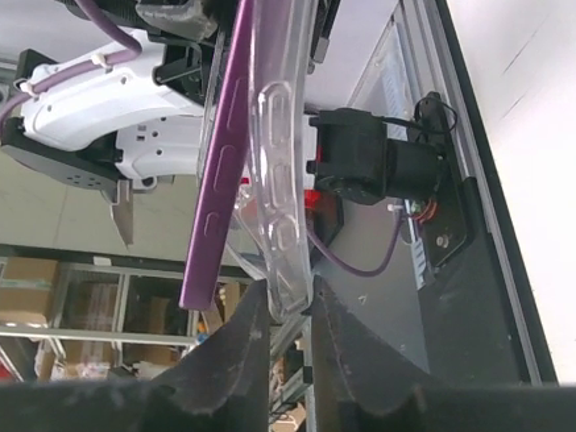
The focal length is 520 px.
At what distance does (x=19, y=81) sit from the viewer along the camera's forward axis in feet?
1.407

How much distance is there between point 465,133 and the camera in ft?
1.724

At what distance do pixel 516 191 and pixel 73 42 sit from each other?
26.60 inches

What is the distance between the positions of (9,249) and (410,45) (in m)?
2.537

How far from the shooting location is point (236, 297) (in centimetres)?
285.9

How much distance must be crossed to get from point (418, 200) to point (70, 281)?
2.544 metres

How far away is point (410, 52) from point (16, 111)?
470mm

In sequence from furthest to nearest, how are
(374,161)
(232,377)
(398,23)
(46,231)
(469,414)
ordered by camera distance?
(46,231) > (398,23) > (374,161) > (232,377) > (469,414)

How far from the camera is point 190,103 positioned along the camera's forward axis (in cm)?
32.8

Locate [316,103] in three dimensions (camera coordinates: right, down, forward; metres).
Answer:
(0.053, -0.202, 0.928)

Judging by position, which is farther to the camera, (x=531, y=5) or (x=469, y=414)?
(x=531, y=5)

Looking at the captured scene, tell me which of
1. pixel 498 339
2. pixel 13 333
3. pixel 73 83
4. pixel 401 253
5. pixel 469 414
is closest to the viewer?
pixel 469 414

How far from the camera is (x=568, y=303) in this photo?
1.184 ft

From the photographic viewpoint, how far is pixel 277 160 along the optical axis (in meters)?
0.115

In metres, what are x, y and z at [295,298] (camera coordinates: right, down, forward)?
(0.002, 0.021, 0.131)

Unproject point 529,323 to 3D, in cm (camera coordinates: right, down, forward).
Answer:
(19.1, 8.5, 39.9)

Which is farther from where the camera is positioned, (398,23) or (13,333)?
(13,333)

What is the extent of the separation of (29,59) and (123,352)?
250.0 cm

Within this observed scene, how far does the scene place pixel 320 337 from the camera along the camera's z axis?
0.097 m

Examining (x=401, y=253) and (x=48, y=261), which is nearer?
(x=401, y=253)

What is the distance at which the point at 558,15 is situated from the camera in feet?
1.344

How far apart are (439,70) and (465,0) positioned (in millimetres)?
77

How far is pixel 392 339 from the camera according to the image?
0.622 metres
